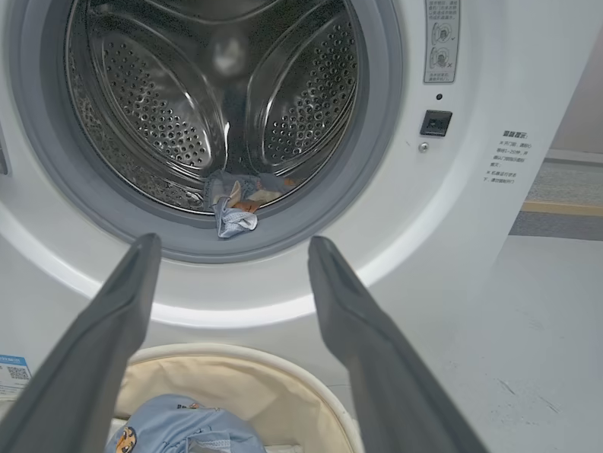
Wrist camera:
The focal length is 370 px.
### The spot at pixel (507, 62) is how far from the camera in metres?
about 0.299 metres

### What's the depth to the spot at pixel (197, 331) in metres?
about 0.435 metres

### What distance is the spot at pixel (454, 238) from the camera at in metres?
about 0.386 metres

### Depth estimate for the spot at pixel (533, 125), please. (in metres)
about 0.330 metres

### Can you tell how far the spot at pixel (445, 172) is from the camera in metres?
about 0.364 metres

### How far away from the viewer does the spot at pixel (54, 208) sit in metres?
about 0.355 metres

